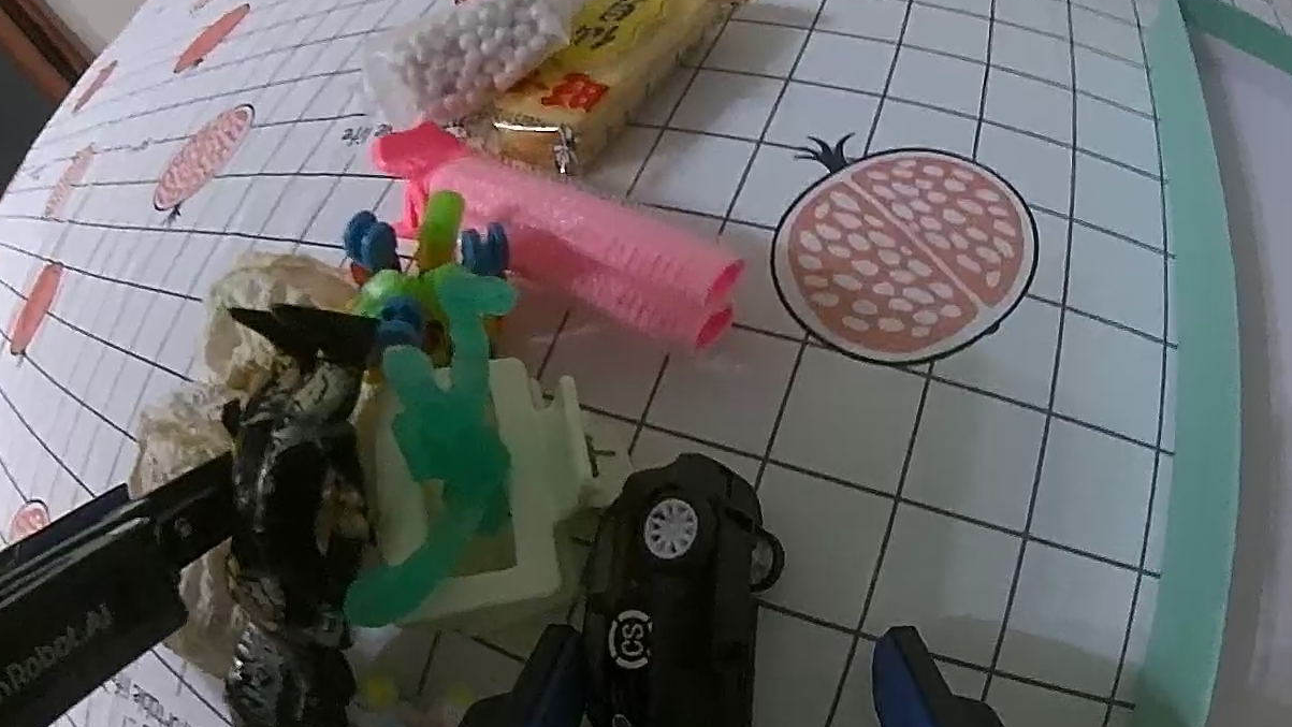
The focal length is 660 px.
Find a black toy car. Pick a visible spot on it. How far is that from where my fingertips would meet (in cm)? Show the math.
Where the fingertips would meet: pixel (712, 627), depth: about 12.9 cm
Black toy car: pixel (680, 564), depth: about 10.3 cm
Ahead = object depth - fingertip depth = 10.3 - 12.9 = -2.6 cm
Right of the fingertips: about -0.5 cm
Down from the fingertips: about -1.8 cm
Straight-line distance = sqrt(ahead^2 + right^2 + down^2) = sqrt((-2.6)^2 + (-0.5)^2 + (-1.8)^2) = 3.2 cm
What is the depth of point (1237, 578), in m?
0.11
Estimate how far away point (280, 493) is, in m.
0.10
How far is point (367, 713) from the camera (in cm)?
12.9
